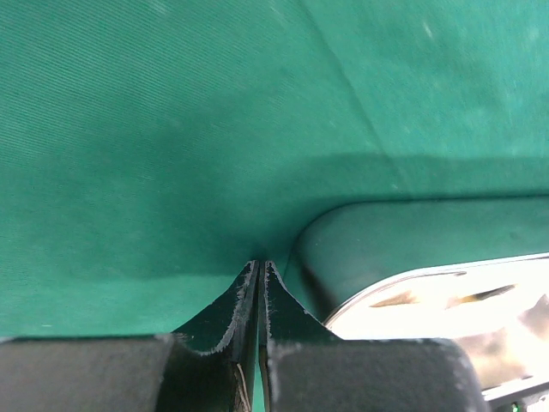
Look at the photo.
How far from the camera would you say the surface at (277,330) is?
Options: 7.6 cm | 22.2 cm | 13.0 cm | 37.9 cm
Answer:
7.6 cm
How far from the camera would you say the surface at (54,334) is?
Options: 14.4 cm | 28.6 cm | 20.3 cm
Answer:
14.4 cm
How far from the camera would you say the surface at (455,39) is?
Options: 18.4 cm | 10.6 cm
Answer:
10.6 cm
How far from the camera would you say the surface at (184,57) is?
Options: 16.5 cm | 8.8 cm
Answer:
8.8 cm
